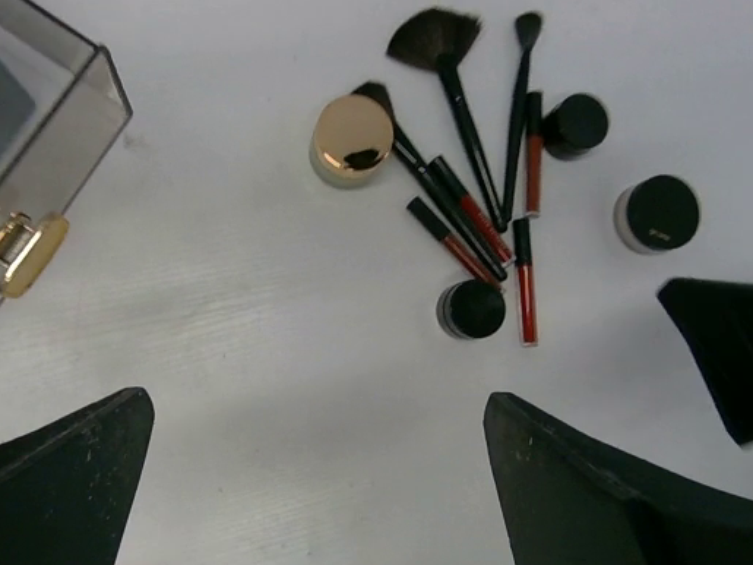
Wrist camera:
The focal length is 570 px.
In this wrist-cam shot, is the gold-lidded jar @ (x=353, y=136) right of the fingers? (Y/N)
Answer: Y.
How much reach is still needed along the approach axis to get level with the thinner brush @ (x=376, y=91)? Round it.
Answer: 0.35 m.
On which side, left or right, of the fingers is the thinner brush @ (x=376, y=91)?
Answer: Right.
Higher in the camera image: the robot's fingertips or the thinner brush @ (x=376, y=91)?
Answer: The thinner brush @ (x=376, y=91).
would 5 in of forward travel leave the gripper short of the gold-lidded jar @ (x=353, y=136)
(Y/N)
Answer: Y.
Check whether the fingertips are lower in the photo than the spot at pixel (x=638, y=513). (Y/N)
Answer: N.
